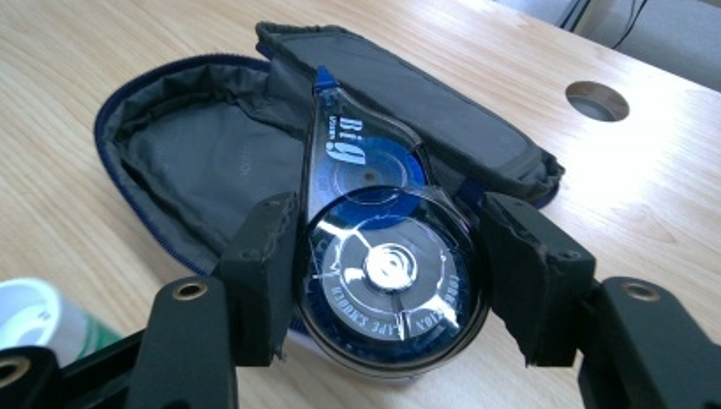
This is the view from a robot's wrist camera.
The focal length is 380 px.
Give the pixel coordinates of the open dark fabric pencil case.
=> x=187, y=159
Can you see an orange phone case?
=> no
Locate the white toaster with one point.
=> not found
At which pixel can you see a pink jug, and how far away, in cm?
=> not in view
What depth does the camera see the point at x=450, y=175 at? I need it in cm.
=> 19.9
